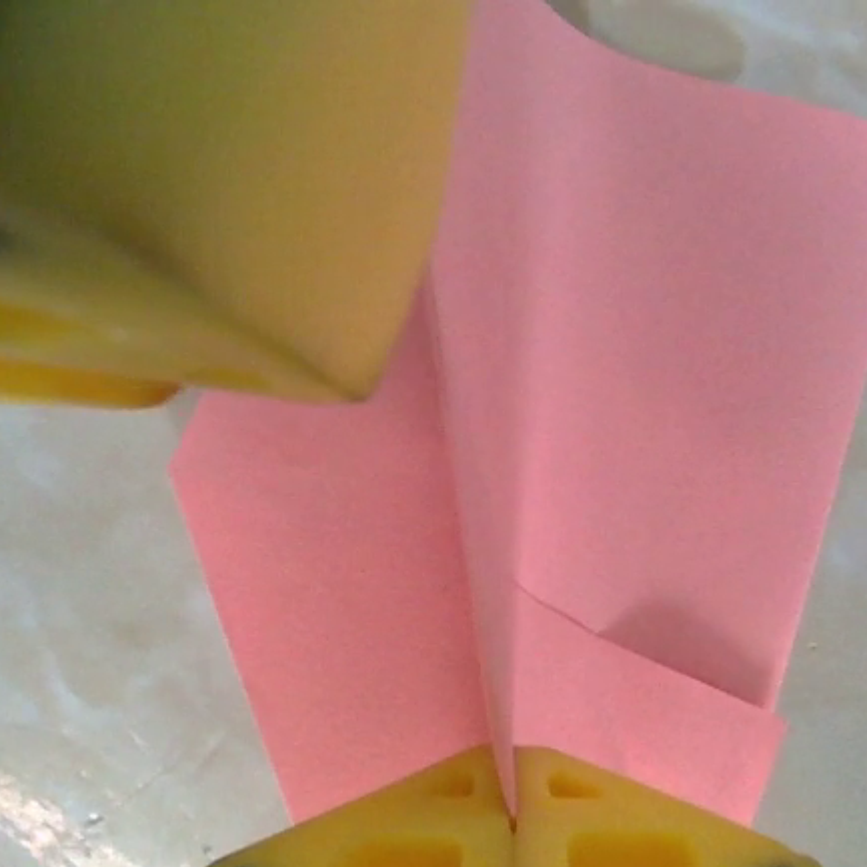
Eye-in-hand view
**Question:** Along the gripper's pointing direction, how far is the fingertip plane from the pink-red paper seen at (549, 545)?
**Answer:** 0.035 metres

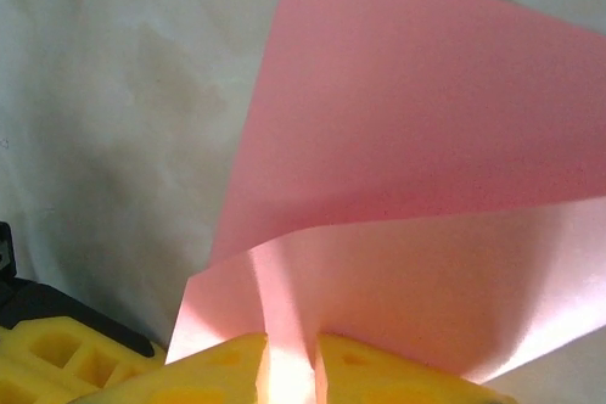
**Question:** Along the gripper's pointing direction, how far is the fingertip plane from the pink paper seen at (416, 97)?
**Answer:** 0.009 metres

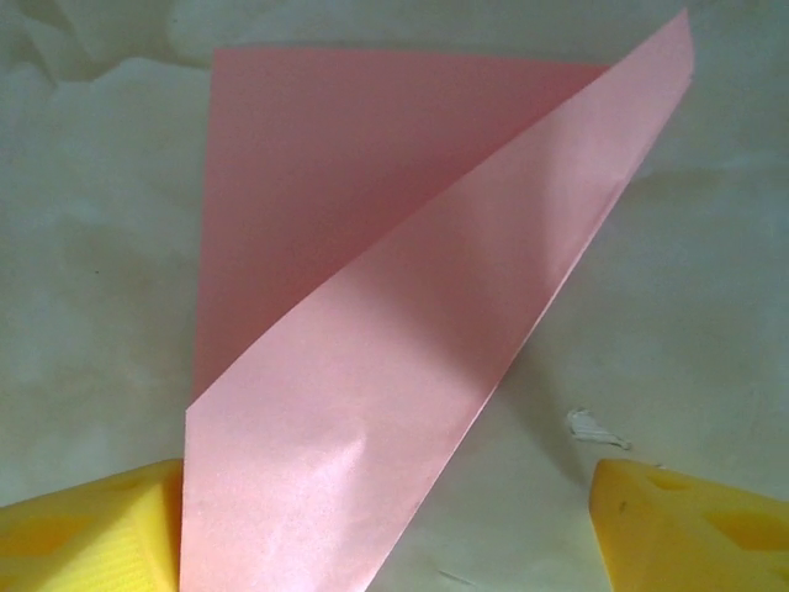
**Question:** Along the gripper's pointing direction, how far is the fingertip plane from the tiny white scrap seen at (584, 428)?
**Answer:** 0.005 metres

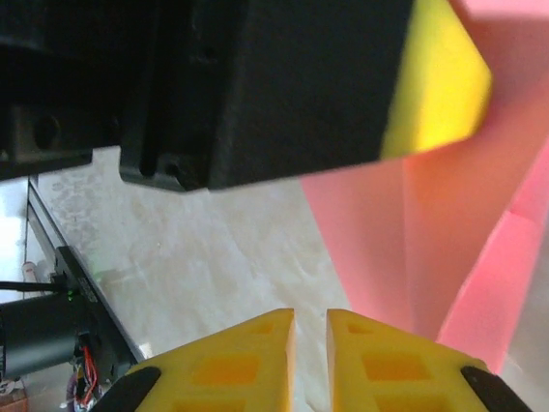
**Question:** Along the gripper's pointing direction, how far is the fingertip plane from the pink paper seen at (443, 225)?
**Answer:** 0.026 metres

